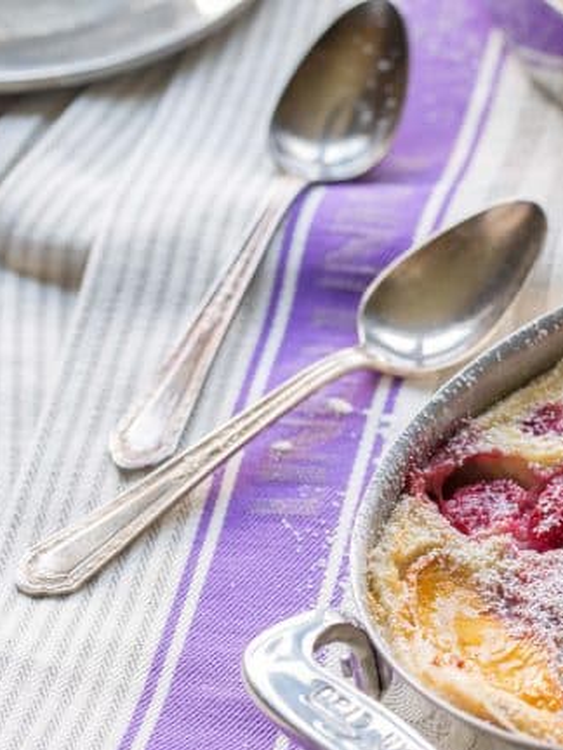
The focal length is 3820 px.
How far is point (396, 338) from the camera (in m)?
0.826
